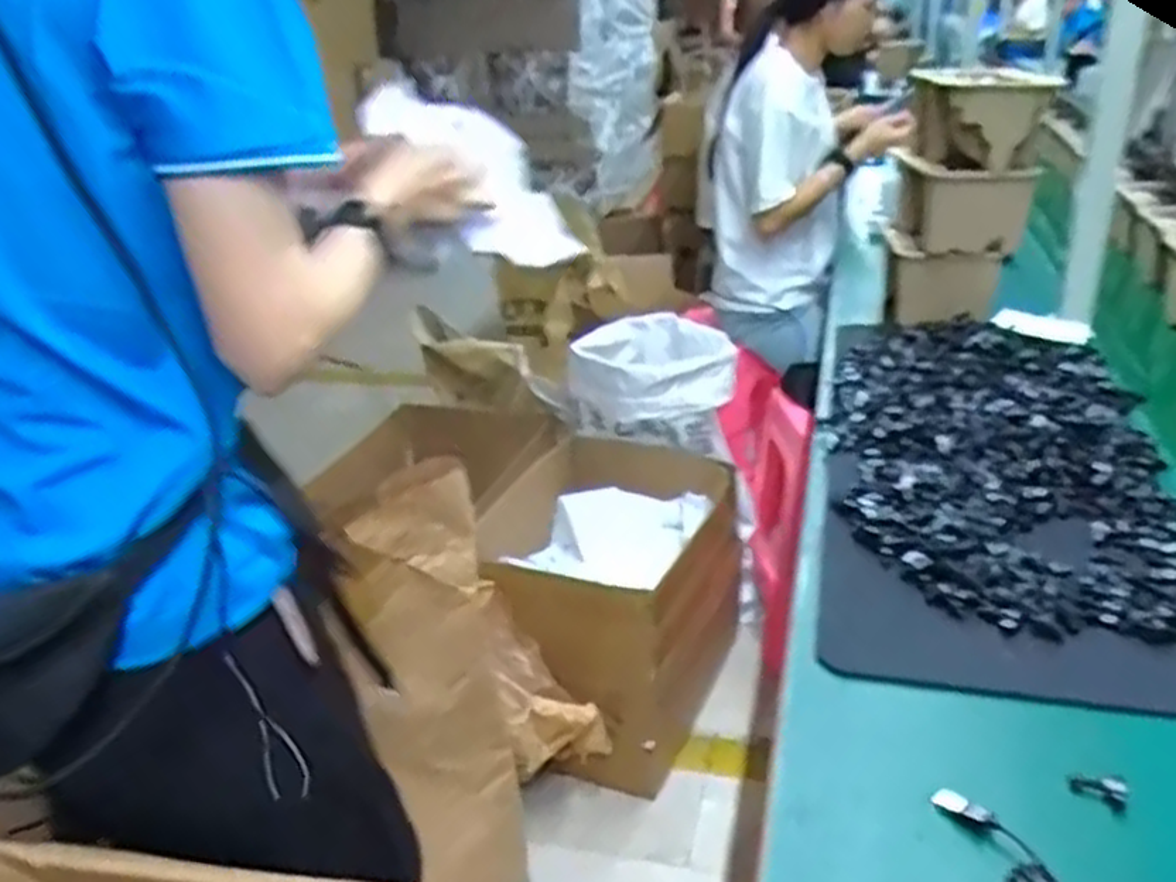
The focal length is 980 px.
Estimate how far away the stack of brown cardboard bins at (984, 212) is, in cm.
131.6
